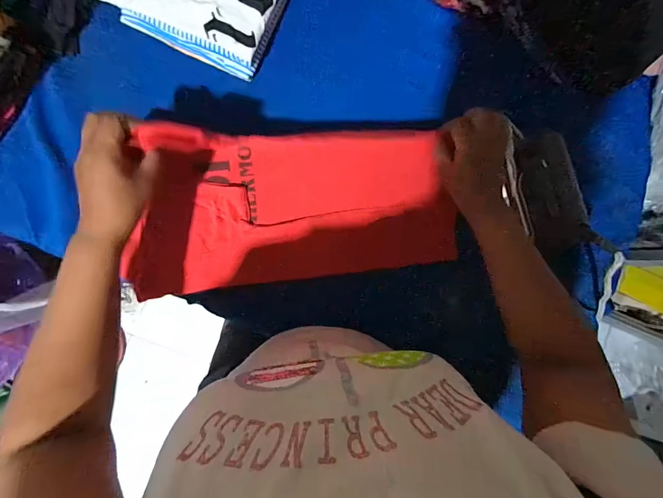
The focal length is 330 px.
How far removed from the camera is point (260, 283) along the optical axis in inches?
19.27

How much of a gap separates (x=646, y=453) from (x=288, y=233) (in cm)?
41.4

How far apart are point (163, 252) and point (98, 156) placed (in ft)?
0.537

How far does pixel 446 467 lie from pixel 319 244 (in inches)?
13.38

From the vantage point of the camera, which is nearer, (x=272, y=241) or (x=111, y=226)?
(x=111, y=226)

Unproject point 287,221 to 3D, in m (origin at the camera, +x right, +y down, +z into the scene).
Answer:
(-0.065, -0.041, 0.482)

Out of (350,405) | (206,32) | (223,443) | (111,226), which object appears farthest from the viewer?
(206,32)

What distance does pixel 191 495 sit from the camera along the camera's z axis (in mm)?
187

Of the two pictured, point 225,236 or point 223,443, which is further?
point 225,236

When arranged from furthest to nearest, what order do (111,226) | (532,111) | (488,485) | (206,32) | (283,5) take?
(532,111), (283,5), (206,32), (111,226), (488,485)

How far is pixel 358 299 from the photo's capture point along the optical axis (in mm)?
506

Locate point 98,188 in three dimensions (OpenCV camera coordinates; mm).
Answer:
(-226, -59, 320)

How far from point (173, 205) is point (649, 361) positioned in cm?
181.1

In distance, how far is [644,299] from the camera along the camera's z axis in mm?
1168

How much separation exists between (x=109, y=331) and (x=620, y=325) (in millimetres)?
1728

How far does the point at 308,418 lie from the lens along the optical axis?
0.225m

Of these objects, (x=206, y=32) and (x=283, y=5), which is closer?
(x=206, y=32)

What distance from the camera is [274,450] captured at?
20.7cm

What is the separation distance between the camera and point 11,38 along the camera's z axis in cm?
38.9

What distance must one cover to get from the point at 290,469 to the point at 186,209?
36.8 cm

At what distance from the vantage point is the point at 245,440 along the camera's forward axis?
8.40 inches

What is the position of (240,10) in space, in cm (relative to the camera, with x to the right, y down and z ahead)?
(-11.6, -30.2, 41.9)

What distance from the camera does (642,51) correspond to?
1.511ft
